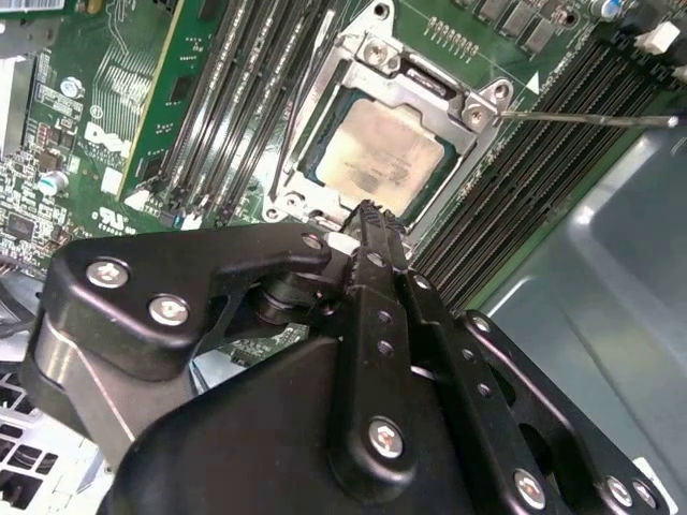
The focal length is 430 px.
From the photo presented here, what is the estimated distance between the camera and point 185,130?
0.563ft

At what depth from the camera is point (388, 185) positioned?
18.0 centimetres

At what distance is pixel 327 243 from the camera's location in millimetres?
130

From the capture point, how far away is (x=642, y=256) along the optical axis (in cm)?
15.7

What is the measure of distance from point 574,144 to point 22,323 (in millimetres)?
273

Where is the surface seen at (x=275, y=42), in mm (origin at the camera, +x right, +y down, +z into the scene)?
(-24, -79, 157)

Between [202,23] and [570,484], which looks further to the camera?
[202,23]

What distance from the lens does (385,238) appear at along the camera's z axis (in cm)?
14.7

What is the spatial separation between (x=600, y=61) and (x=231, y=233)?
153mm

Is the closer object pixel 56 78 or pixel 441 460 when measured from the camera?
pixel 441 460

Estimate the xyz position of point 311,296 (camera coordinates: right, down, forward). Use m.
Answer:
(-0.008, 0.011, 0.111)

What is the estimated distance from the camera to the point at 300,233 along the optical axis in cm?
11.5

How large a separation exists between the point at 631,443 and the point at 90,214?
231 mm

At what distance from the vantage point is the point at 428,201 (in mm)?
187

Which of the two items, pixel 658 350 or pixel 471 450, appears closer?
pixel 471 450

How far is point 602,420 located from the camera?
142mm

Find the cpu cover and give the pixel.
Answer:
(424, 86)

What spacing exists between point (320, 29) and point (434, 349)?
123 mm
